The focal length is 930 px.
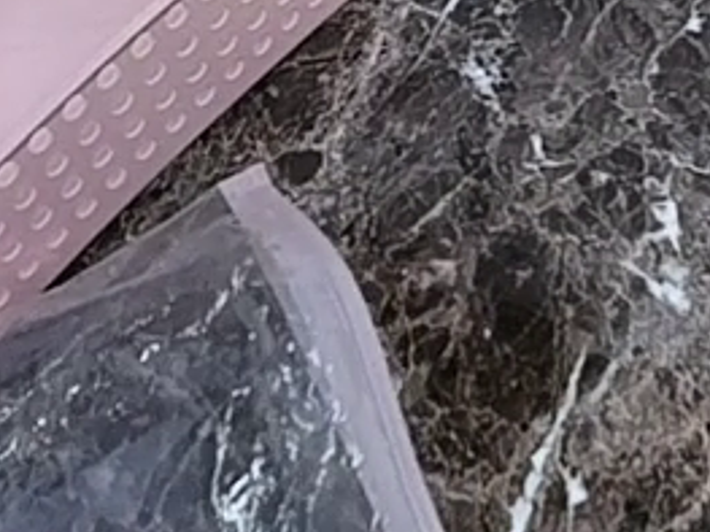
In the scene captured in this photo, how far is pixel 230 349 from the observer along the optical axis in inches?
11.95

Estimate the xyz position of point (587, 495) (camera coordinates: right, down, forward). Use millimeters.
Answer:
(74, 72, 281)

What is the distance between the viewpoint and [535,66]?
354mm

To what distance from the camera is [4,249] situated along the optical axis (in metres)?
0.297

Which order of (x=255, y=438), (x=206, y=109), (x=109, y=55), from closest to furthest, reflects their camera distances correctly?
(x=109, y=55) → (x=255, y=438) → (x=206, y=109)

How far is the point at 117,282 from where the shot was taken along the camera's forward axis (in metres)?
0.315

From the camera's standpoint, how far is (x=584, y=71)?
0.351m

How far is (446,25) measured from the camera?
367mm

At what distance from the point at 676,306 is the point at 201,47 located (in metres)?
0.185

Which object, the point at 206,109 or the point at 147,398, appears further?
the point at 206,109

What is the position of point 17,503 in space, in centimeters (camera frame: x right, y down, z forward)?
(-11.6, 7.9, 29.6)

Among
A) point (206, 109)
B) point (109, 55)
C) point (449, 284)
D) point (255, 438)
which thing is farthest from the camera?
point (206, 109)

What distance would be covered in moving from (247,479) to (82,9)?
0.223m

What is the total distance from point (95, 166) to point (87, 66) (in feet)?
0.159

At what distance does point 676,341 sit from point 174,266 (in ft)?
0.566

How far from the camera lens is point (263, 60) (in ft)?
1.147

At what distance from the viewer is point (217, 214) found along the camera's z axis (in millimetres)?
314

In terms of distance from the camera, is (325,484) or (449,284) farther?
(449,284)

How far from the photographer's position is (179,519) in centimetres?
28.9

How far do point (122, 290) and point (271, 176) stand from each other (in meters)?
0.070

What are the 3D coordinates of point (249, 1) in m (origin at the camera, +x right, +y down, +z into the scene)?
(-0.037, -0.094, 0.318)

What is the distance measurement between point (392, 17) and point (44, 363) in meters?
0.192
